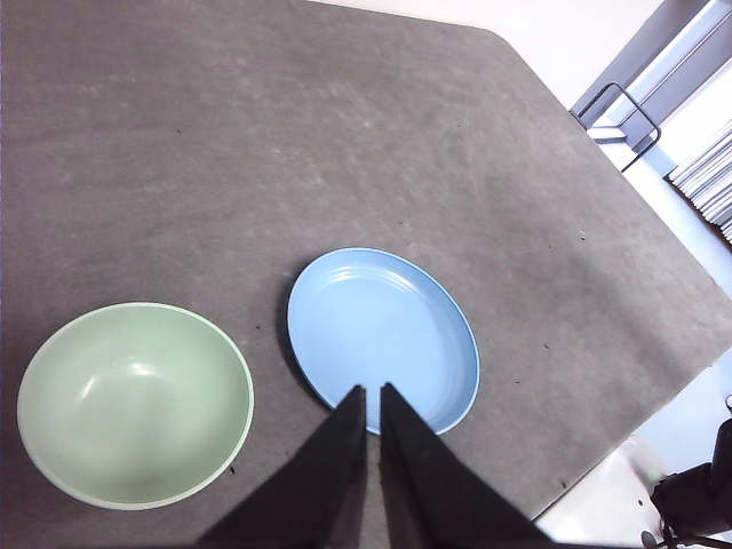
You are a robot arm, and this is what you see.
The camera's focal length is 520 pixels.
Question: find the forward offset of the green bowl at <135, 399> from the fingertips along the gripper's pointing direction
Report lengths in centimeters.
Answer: About 22.2 centimeters

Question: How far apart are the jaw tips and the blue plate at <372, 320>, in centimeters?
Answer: About 39.2 centimeters

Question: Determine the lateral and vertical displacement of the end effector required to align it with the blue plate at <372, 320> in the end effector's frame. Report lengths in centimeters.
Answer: Left 0.3 centimeters, down 15.2 centimeters

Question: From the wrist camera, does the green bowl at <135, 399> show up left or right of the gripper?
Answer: Left

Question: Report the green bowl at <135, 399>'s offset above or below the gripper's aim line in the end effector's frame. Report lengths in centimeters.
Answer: Down 14.9 centimeters

